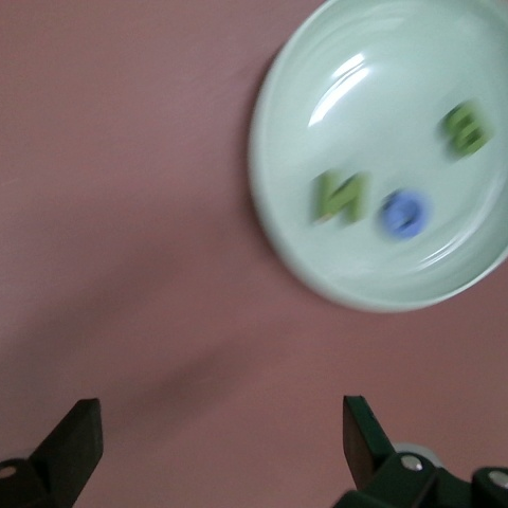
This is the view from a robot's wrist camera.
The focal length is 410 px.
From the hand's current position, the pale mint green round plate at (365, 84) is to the right.
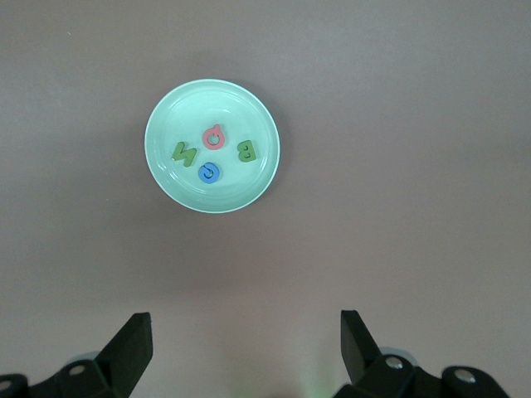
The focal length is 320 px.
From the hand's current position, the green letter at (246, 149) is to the left.
